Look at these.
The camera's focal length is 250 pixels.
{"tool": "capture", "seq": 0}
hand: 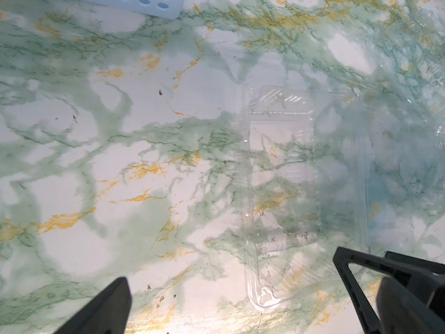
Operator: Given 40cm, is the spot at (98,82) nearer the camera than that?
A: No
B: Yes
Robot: B
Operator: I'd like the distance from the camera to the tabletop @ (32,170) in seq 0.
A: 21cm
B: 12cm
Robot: A
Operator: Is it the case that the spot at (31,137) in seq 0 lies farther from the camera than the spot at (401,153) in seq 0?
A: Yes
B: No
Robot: B
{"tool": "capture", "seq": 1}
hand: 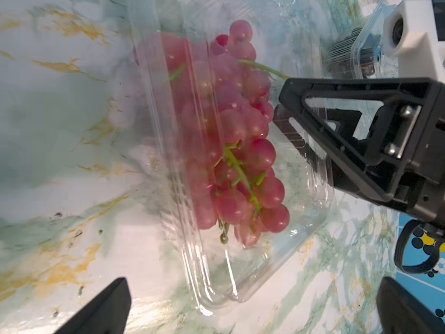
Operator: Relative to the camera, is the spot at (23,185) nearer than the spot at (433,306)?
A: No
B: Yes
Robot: B
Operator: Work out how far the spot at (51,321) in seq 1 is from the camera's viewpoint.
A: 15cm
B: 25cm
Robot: A
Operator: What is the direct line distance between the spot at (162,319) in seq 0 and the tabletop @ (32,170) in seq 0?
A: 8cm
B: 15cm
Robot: B
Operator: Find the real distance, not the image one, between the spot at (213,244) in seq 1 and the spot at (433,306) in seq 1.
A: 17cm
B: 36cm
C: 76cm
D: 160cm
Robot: C
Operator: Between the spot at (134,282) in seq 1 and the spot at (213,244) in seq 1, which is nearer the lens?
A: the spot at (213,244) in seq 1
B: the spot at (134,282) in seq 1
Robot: B
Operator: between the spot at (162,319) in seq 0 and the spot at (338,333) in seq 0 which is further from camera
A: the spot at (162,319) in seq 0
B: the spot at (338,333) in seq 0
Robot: B
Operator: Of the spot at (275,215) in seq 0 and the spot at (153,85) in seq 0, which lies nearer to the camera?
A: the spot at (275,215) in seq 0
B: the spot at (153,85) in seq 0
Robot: B
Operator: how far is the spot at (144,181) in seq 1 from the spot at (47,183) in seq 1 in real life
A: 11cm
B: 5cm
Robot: B
